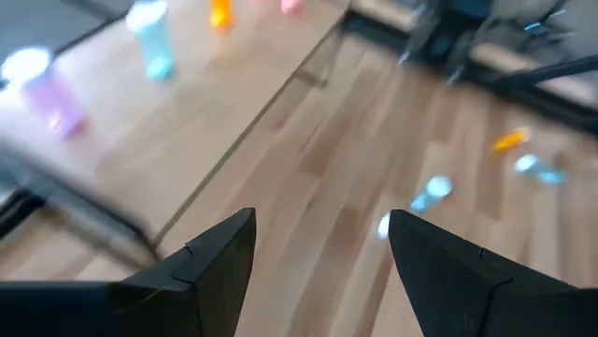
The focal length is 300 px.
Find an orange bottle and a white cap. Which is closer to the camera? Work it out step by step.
Orange bottle: at (519, 135), depth ≈ 52.0 cm
White cap: at (25, 65), depth ≈ 19.6 cm
Depths: 19.6 < 52.0
Closer to the camera: white cap
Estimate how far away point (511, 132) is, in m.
0.560
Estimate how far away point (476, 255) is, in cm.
7.2
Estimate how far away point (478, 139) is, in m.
0.533
